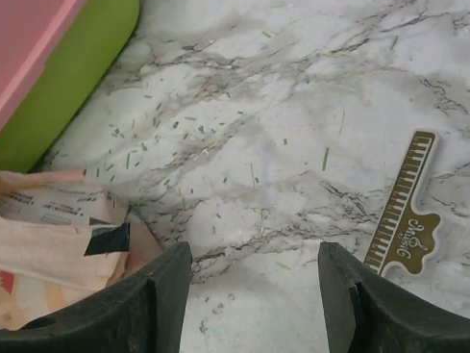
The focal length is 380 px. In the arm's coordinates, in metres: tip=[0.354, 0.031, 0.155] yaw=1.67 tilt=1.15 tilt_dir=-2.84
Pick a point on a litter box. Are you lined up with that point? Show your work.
Litter box: pixel (44, 32)
Spot straight below the gripper: (337, 266)
Offset right in the image: about -0.219 m
Offset up in the image: about 0.196 m
Image right, in the arm's axes = (cos(yaw), sin(yaw)) = (cos(1.67), sin(1.67)) = (-0.099, 0.995)
Image up, in the arm's axes = (-sin(yaw), cos(yaw)) = (-0.995, -0.099)
Move = offset right * image right + offset up * image up = -0.219 * (-0.099, 0.995) + 0.196 * (-0.995, -0.099) = (-0.173, -0.237) m
Goal = tip + move = (0.354, 0.031) + (-0.173, -0.237) = (0.181, -0.206) m
Length of the move = sqrt((-0.173)^2 + (-0.237)^2) = 0.293 m
Lined up (within 0.02 m)? 0.293 >= 0.02, so no
